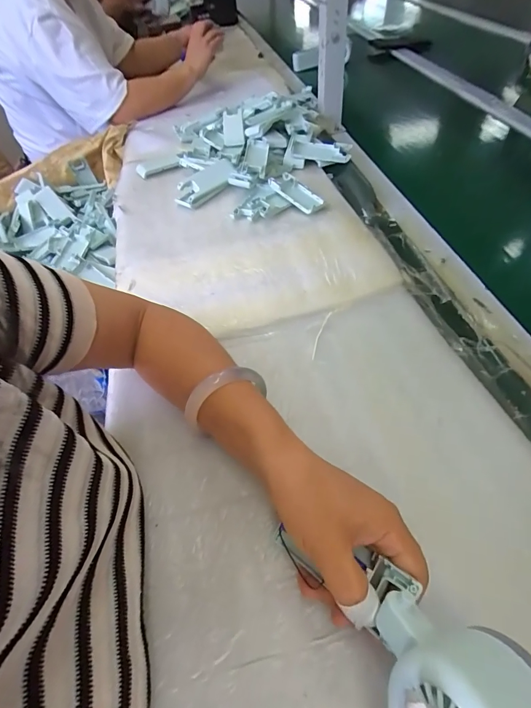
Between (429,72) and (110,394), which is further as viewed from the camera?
(429,72)

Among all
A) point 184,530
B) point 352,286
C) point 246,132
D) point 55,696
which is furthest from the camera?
point 246,132

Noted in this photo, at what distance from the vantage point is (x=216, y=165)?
635 mm

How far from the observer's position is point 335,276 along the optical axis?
1.452 ft

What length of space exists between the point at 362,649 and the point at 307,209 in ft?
1.664

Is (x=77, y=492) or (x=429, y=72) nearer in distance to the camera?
(x=77, y=492)

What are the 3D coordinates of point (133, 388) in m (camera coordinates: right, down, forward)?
(-0.135, 0.036, 0.375)

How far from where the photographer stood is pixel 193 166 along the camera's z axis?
0.648 meters

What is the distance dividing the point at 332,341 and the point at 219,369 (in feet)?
0.480

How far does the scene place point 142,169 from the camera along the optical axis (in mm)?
674

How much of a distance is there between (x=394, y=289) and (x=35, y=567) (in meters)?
0.408

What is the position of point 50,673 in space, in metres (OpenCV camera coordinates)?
(-0.105, 0.156, 0.178)

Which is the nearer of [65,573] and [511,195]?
[65,573]

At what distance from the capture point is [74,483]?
0.216 metres

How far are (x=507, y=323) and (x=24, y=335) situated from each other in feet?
1.451

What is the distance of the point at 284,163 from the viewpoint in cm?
66.0

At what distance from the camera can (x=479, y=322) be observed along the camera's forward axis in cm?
40.1

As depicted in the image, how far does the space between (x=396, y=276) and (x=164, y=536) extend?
37.3 cm

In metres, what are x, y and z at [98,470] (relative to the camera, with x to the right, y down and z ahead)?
(-0.107, 0.075, 0.235)

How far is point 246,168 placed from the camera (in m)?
0.587

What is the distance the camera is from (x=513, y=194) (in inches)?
49.64

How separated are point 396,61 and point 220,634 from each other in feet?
4.659

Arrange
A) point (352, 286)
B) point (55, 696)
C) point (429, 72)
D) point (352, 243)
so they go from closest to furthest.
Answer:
point (55, 696), point (352, 286), point (352, 243), point (429, 72)
